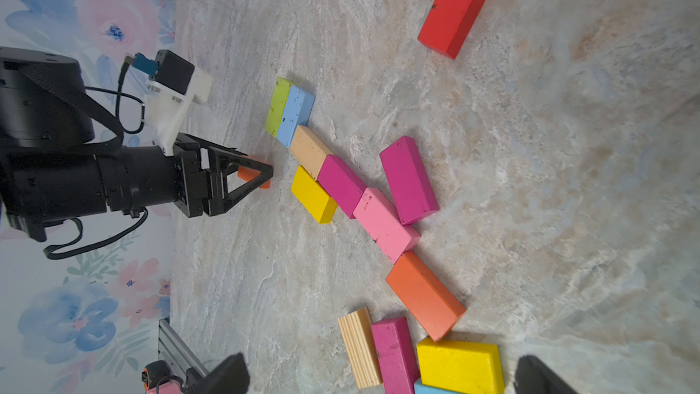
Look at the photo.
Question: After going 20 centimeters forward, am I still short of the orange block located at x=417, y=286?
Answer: No.

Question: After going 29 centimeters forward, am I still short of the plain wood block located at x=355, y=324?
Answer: No.

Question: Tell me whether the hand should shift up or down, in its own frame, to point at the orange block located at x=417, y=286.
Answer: To aim directly at the orange block located at x=417, y=286, the end effector must shift, in its own frame, down.

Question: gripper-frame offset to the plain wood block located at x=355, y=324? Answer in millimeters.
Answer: Shift 31 millimeters to the left, 117 millimeters down and 127 millimeters forward.

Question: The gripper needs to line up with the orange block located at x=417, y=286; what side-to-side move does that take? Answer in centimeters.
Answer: Roughly 2.2 centimeters to the right.

